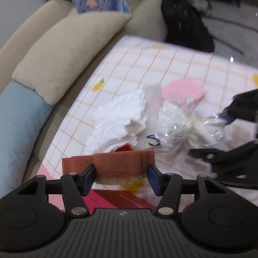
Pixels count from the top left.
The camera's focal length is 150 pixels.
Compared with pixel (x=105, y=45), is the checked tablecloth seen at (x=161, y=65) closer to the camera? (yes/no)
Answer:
yes
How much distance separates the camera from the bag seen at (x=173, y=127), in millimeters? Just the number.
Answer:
205
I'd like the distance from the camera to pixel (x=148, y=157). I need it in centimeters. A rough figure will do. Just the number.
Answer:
15
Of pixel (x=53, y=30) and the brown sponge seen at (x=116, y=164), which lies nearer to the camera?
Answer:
brown sponge seen at (x=116, y=164)
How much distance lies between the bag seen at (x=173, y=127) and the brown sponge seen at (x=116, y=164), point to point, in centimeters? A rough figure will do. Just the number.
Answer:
11
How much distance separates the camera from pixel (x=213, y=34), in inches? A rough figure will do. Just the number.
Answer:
32
